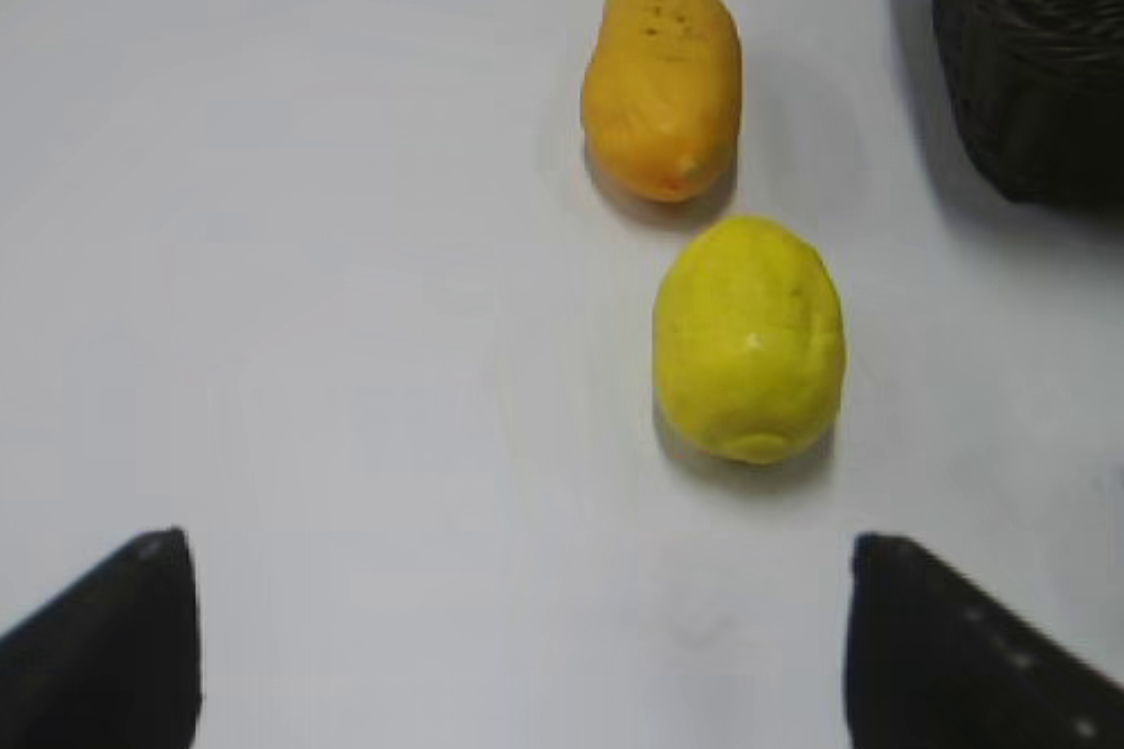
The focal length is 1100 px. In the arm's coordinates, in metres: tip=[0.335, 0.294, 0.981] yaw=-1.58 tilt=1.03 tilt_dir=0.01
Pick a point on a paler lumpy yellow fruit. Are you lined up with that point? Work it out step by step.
Paler lumpy yellow fruit: at (747, 340)
Where the gripper would land if it went straight down: below the image
Offset right in the image ≈ 0.059 m
Offset up in the image ≈ 0.128 m
Image right, in the arm's axes = (cos(yaw), sin(yaw)) = (cos(-1.58), sin(-1.58)) = (-0.009, -1.000)
Image up, in the arm's axes = (-sin(yaw), cos(yaw)) = (1.000, -0.009)
Move = offset right × image right + offset up × image up = 0.059 × (-0.009, -1.000) + 0.128 × (1.000, -0.009) = (0.127, -0.060) m
Target = tip + move = (0.335, 0.294) + (0.127, -0.060) = (0.462, 0.234) m
Distance to move = √(0.127² + (-0.060)²) = 0.140 m
Lined up (within 0.02 m)? 0.140 ≥ 0.02, so no
